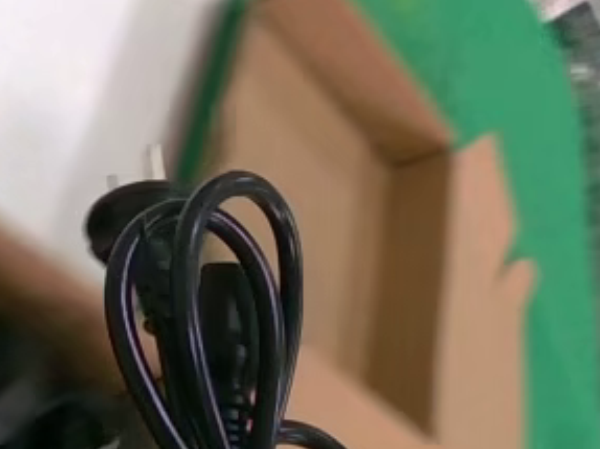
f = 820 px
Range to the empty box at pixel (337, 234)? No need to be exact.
55cm
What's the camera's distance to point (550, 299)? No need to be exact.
83cm
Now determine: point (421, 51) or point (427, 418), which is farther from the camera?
point (421, 51)
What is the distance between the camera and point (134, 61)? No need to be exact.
43cm
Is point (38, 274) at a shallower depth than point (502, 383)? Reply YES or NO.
YES
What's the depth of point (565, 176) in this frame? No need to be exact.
97cm
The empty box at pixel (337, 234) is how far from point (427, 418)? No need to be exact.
13cm
